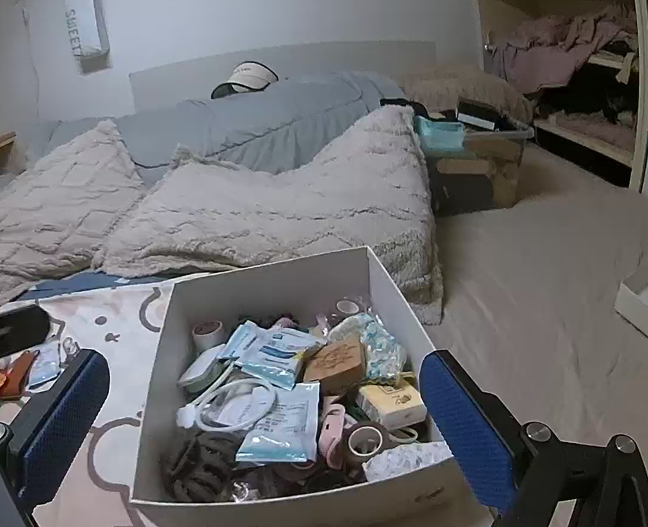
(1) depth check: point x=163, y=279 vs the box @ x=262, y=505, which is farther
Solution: Point x=163, y=279.
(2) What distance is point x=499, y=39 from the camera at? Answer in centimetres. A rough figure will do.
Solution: 121 cm.
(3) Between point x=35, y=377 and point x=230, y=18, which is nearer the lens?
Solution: Point x=35, y=377.
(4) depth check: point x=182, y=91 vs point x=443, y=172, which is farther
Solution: Point x=182, y=91.
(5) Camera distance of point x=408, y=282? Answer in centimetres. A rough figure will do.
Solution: 54 cm.
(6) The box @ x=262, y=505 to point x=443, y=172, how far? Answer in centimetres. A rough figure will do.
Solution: 72 cm.
